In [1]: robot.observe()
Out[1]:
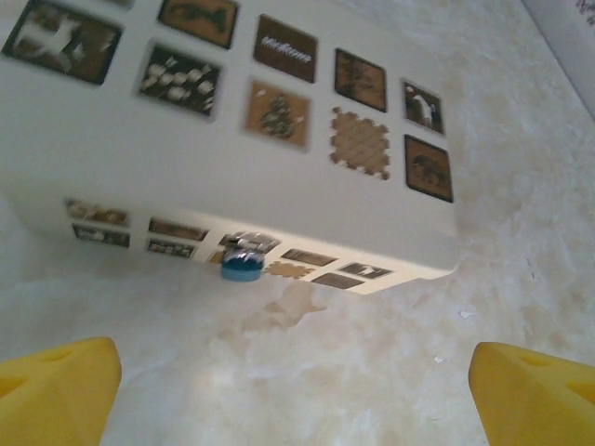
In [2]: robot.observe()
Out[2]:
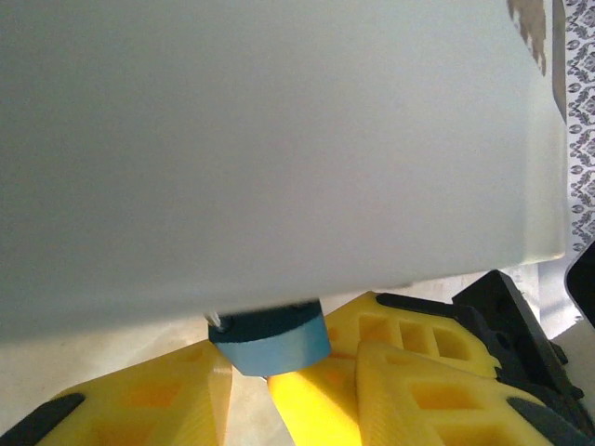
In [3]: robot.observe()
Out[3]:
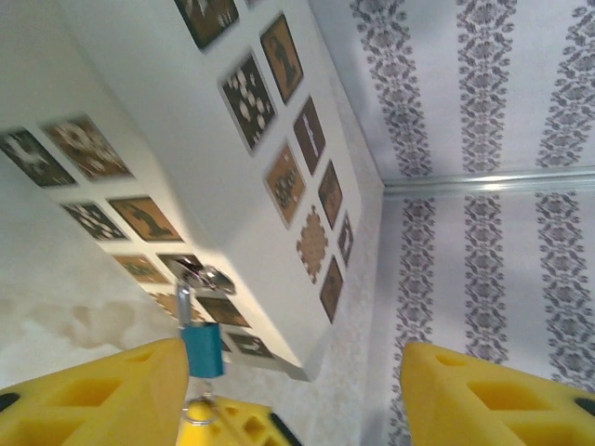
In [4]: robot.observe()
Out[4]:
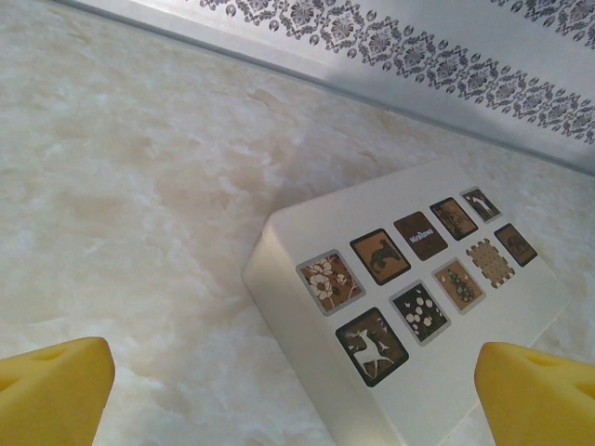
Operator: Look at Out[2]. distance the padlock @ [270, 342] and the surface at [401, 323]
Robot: 5.5 cm
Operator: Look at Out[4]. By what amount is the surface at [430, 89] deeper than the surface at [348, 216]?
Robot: 29.7 cm
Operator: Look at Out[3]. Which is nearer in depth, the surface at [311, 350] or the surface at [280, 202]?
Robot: The surface at [280, 202]
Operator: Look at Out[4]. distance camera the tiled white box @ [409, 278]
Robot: 27.2 cm
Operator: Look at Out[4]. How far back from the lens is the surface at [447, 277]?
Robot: 28.6 cm
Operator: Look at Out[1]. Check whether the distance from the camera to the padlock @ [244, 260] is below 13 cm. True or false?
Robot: False
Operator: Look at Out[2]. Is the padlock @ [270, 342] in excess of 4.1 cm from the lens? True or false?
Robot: True
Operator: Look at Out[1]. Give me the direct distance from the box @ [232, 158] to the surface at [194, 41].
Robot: 6.8 cm
